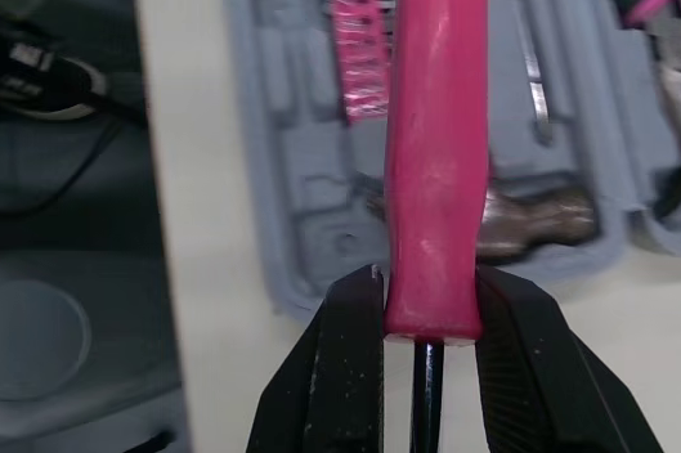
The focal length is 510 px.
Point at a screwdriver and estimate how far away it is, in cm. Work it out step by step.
Position in the image: (433, 121)
Opposite edges: (389, 236), (476, 236)
Size in pixels = 476 - 389 = 87 px
Physical size: about 1.7 cm
Depth = focal length * physical size / size in pixels = 510 * 1.7 / 87 = 10.0 cm
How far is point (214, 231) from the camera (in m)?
0.170
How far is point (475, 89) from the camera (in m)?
0.101
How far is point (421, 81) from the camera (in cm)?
10.0
